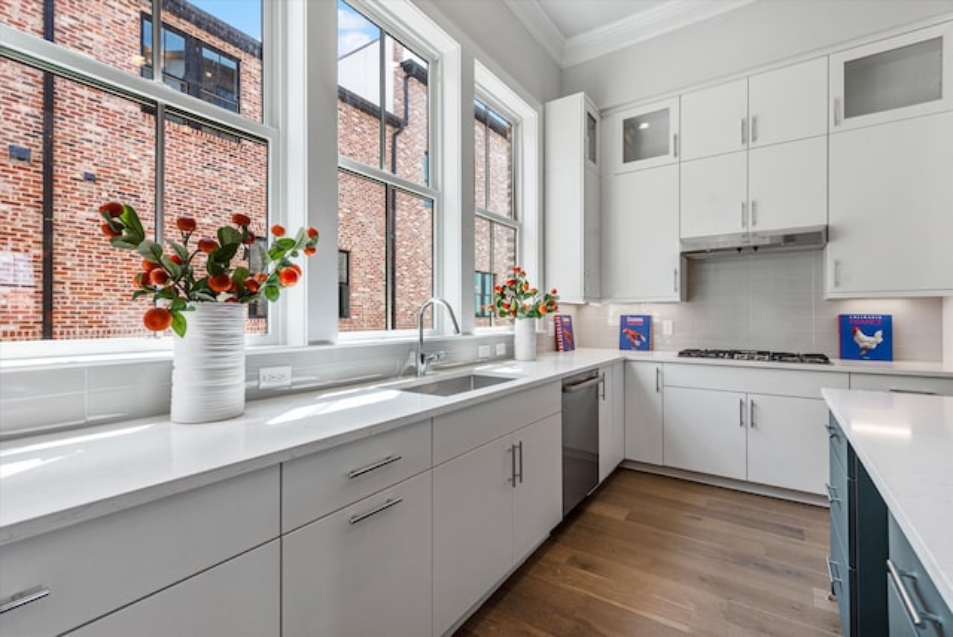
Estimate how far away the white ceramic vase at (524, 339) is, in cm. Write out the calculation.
Opposite edges: (525, 317), (525, 361)
Physical span ≈ 28.8 cm
Span in pixels = 361 - 317 = 44 px
Focal length ≈ 440 px
Depth = focal length × physical span / span in pixels = 440 × 28.8 / 44 = 288.0 cm
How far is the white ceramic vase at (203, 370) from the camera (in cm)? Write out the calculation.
Opposite edges: (208, 301), (206, 423)
Physical span ≈ 34.3 cm
Span in pixels = √((208 - 206)² + (423 - 301)²) = 122 px
Depth = focal length × physical span / span in pixels = 440 × 34.3 / 122 = 123.7 cm
